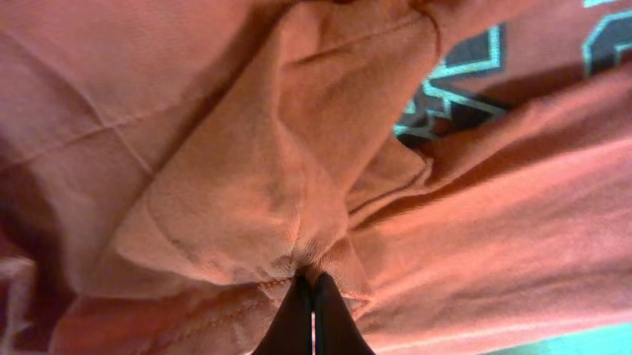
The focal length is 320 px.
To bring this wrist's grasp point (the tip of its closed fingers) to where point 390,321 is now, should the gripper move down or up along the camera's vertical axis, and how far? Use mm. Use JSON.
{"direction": "down", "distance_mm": 19}

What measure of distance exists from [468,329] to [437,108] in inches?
3.17

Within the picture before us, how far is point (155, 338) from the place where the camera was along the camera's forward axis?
11.4 centimetres

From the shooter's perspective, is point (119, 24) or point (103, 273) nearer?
point (119, 24)

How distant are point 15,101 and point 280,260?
0.287 feet

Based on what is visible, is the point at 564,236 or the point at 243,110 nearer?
the point at 243,110

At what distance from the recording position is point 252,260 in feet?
0.318

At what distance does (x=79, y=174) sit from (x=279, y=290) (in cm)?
7.2

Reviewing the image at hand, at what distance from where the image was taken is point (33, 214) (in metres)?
0.103

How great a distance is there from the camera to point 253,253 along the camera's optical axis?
0.313 ft

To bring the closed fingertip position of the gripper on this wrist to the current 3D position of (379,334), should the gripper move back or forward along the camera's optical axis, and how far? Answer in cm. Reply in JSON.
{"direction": "forward", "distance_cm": 2.3}

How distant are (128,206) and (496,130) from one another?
114mm

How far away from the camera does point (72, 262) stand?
10.9cm

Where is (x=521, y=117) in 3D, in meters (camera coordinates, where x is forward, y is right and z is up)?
(0.091, 0.058, 0.017)

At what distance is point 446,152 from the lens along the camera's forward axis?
9.4 cm

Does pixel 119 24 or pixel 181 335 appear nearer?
pixel 119 24

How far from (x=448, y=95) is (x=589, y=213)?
0.063 meters

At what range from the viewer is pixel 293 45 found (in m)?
0.084

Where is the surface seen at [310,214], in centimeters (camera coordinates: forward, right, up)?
(9.1, -0.2, -1.0)

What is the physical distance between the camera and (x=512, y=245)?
108 millimetres

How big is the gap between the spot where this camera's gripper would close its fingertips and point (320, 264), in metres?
0.008

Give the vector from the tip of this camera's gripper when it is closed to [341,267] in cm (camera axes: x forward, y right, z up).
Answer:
(0.4, 0.8, 0.6)

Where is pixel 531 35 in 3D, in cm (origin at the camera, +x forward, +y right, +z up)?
(8.9, 6.0, 4.0)

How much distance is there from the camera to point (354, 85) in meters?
0.089

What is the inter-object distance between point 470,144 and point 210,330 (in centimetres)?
10.5
